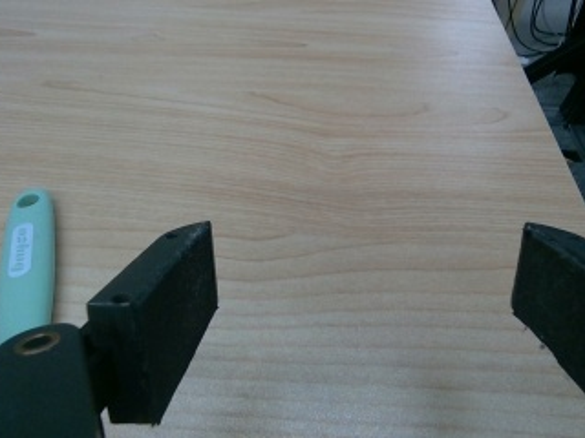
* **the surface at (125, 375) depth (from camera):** 68 mm.
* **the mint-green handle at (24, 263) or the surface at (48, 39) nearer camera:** The mint-green handle at (24, 263).
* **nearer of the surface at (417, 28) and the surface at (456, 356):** The surface at (456, 356).
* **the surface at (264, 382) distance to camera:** 124 mm.
